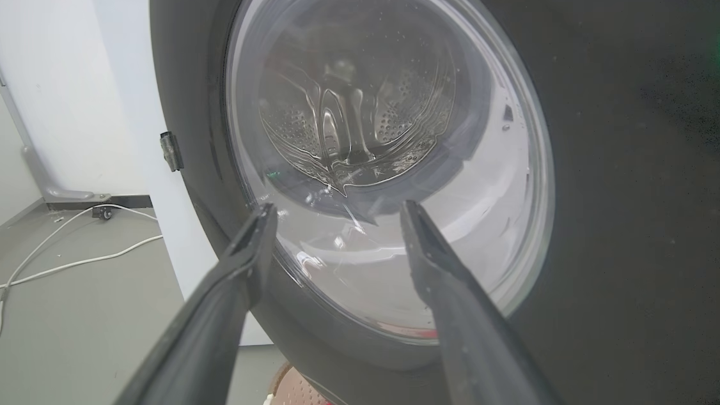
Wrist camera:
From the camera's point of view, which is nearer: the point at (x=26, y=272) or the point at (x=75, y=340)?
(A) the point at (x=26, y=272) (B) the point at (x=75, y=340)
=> (B) the point at (x=75, y=340)
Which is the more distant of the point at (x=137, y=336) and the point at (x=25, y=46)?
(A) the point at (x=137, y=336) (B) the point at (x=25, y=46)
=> (B) the point at (x=25, y=46)
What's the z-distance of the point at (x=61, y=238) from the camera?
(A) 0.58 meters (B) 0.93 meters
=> (B) 0.93 meters
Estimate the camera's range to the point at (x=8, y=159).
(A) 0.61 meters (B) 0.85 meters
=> (B) 0.85 meters
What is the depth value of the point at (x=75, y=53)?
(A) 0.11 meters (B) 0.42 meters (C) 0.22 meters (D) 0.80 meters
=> (D) 0.80 meters
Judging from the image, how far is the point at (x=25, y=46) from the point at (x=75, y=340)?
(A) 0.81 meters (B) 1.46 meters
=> (A) 0.81 meters
